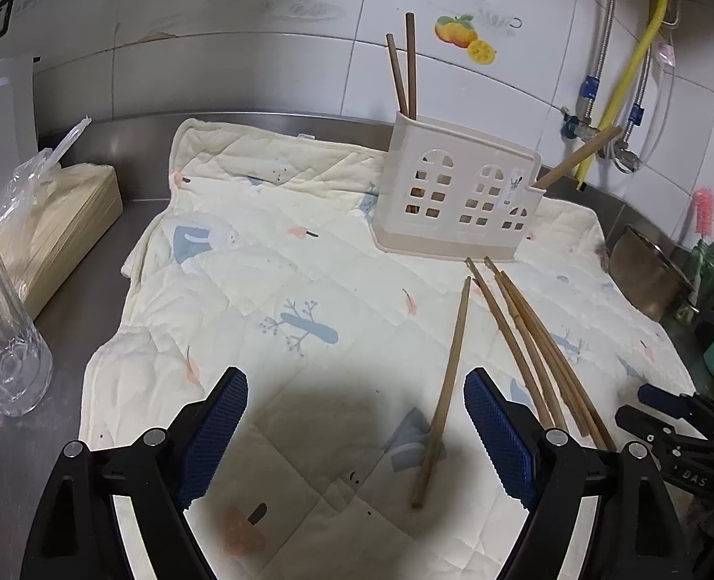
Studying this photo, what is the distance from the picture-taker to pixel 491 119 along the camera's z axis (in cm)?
40.0

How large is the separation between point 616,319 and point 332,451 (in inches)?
16.22

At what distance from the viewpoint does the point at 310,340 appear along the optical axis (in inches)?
9.03

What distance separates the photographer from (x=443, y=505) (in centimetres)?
14.8

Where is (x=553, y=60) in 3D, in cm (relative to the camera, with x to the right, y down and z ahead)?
(31.2, -36.2, 33.0)

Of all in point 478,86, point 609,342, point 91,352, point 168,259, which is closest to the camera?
point 91,352

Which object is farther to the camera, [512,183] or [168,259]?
[512,183]

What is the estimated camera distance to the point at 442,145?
0.267m

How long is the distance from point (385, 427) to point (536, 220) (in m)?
0.454

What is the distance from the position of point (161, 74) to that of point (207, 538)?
18.70 inches

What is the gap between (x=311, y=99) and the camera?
35.4cm

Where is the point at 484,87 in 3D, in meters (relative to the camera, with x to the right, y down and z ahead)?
(0.184, -0.292, 0.365)

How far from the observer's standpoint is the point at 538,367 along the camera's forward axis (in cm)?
23.9

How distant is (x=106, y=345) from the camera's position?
0.170m

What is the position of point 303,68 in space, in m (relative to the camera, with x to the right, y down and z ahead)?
(-0.066, -0.277, 0.324)

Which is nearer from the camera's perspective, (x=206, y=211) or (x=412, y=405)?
(x=412, y=405)

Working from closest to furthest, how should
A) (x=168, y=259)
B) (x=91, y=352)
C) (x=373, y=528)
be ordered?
(x=373, y=528) < (x=91, y=352) < (x=168, y=259)

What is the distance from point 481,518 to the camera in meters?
0.142

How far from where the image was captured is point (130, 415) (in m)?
0.145

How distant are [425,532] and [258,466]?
100 mm

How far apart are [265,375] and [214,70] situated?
0.368 metres

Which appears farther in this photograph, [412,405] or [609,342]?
[609,342]

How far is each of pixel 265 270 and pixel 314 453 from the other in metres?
0.170
